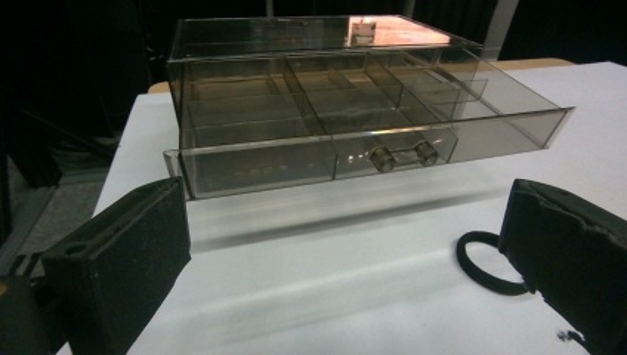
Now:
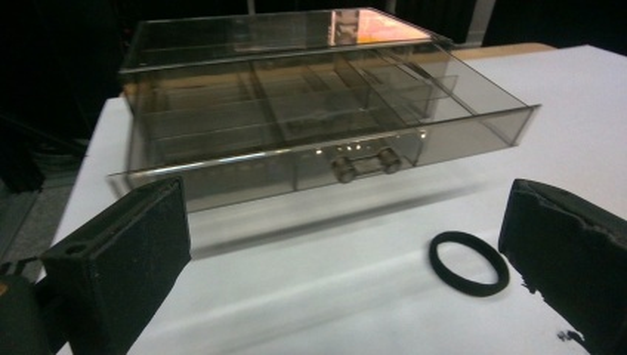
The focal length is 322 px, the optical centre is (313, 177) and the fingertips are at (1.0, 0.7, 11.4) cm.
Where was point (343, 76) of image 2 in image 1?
[374, 76]
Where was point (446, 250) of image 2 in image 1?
[473, 249]
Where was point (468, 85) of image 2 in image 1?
[497, 88]
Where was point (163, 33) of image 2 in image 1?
[202, 29]
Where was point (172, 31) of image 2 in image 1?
[210, 28]
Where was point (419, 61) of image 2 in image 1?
[446, 66]
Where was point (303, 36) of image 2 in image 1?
[334, 37]
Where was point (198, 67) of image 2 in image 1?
[239, 60]
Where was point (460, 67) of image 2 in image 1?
[491, 71]
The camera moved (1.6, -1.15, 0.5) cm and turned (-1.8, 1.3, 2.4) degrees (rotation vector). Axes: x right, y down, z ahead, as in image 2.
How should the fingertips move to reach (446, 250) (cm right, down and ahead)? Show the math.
Match in image 1: (473, 249)
Lens distortion: small
With the camera's turn undone = (473, 249) rotated by (1.8, -1.3, -2.4) degrees = (466, 231)
Shift in x = 466 - 446 = 20 px
Pixels from centre = 466 - 313 = 153 px
Depth = (focal length * move right - pixels from centre * move ahead) / shift = (322 * 1.6 - 153 * 0.5) / 20 = (515.2 - 76.5) / 20 = 438.7 / 20 = 21.9 cm
Right of the camera = (x - centre x) * depth / focal length = (446 - 313) * 21.9 / 322 = 9.0 cm
Down from the camera = (y - centre y) * depth / focal length = (250 - 177) * 21.9 / 322 = 5.0 cm
Offset = (right, down, depth) - fingertips = (9.0, 5.0, 21.9) - (1.0, 0.7, 11.4) = (8.0, 4.3, 10.5) cm
If I closed now, would that point be between the fingertips? no
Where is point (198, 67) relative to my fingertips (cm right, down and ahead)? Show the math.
Match in image 1: (239, 60)
Lens distortion: small
With the camera's turn undone = (239, 60) rotated by (1.8, -1.3, -2.4) degrees = (225, 51)
Shift in x = 225 - 198 = 27 px
Pixels from centre = 225 - 313 = -88 px
Depth = (focal length * move right - pixels from centre * move ahead) / shift = (322 * 1.6 - (-88) * 0.5) / 27 = (515.2 - (-44)) / 27 = 559.2 / 27 = 20.7 cm
Right of the camera = (x - centre x) * depth / focal length = (198 - 313) * 20.7 / 322 = -7.4 cm
Down from the camera = (y - centre y) * depth / focal length = (67 - 177) * 20.7 / 322 = -7.1 cm
Offset = (right, down, depth) - fingertips = (-7.4, -7.1, 20.7) - (1.0, 0.7, 11.4) = (-8.4, -7.8, 9.3) cm
If I closed now, would that point be between the fingertips? no
